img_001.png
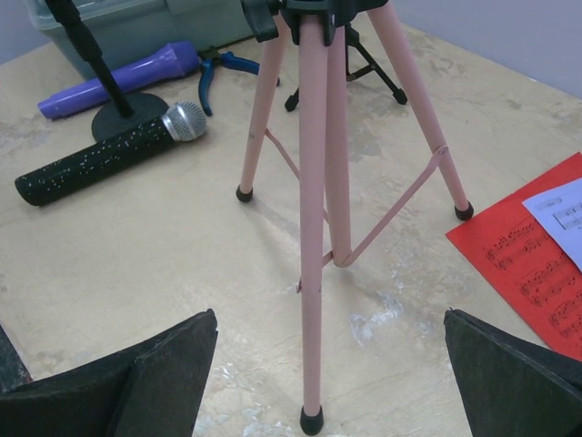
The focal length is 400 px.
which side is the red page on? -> Right.
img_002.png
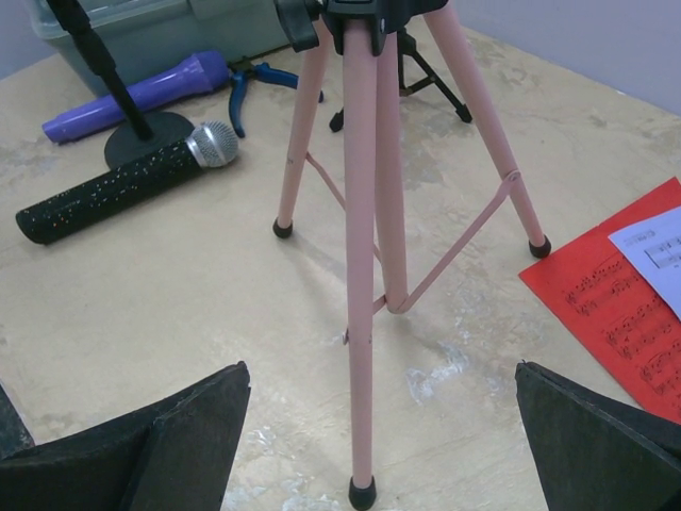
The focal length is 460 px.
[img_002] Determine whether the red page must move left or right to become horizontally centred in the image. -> Left.
